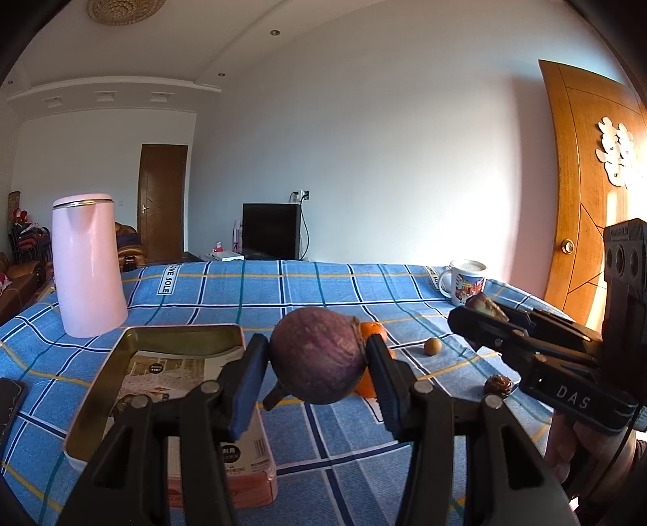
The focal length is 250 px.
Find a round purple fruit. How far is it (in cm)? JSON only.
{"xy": [318, 356], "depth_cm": 9.7}
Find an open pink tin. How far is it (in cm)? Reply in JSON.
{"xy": [121, 344], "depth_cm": 20.4}
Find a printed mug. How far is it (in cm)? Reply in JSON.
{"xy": [465, 281], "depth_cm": 47.6}
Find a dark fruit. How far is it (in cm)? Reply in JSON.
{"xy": [498, 383], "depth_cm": 20.8}
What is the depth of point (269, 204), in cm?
188.8
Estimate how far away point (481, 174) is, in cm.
96.1
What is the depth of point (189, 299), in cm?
41.4
